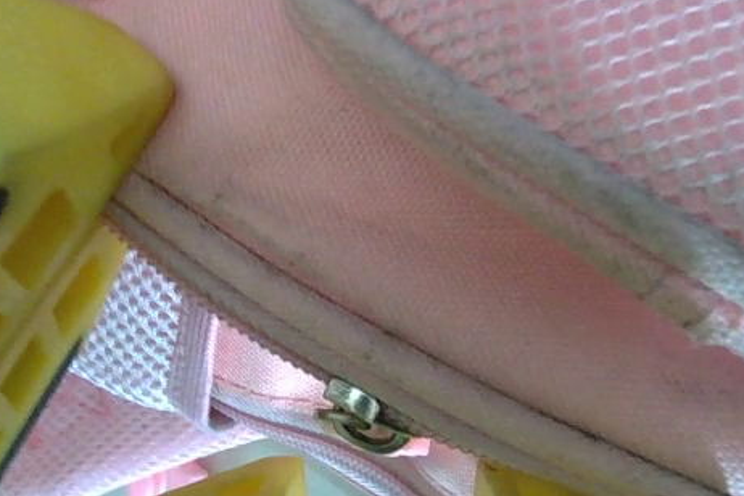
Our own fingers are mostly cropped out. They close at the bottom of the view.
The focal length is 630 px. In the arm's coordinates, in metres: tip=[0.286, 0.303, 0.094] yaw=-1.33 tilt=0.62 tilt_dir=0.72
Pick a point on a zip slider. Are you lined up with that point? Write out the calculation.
Zip slider: at (379, 442)
Where the gripper would land if lowered vertically: (429, 460)
Offset right in the picture ~ -0.002 m
Offset up in the picture ~ 0.008 m
Picture right, in the arm's axes = (cos(yaw), sin(yaw)) = (cos(-1.33), sin(-1.33)) = (0.238, -0.971)
Picture up, in the arm's axes = (-sin(yaw), cos(yaw)) = (0.971, 0.238)
Move = offset right * picture right + offset up * picture up = -0.002 * (0.238, -0.971) + 0.008 * (0.971, 0.238) = (0.007, 0.004) m
Target = tip + move = (0.286, 0.303) + (0.007, 0.004) = (0.293, 0.307) m
Length of the move = sqrt(0.007**2 + 0.004**2) = 0.008 m
Lined up (within 0.02 m)? 0.008 < 0.02, so yes
